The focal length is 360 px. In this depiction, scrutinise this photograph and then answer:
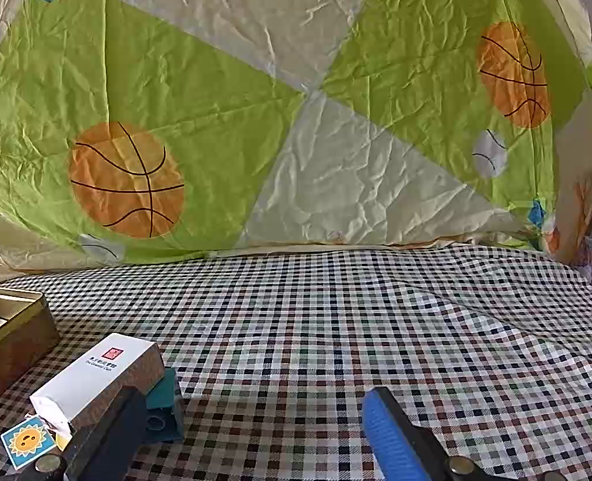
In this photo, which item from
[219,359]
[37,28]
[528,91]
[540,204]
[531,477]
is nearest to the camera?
[531,477]

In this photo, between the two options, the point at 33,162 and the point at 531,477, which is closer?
the point at 531,477

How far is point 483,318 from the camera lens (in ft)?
0.994

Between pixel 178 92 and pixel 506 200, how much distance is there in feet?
1.503

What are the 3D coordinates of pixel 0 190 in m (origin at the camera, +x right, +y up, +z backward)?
(-0.423, 0.094, -0.389)

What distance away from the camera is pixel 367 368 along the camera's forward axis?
0.830ft

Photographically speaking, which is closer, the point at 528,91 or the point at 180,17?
the point at 180,17

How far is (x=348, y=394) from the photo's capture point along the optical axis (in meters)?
0.228

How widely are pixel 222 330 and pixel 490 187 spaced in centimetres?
40.2

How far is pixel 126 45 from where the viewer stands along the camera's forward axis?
356 millimetres

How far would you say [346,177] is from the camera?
436 mm

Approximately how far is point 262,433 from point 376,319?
0.164m

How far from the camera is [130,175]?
1.332 ft

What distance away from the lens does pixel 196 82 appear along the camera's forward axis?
38.3 cm

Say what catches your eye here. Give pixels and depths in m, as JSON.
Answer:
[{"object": "carton", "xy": [101, 379], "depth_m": 0.161}]

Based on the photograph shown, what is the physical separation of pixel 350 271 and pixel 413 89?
0.245 meters

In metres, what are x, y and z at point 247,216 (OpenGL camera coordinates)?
(-0.059, 0.030, -0.441)

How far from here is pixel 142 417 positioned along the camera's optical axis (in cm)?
9.4
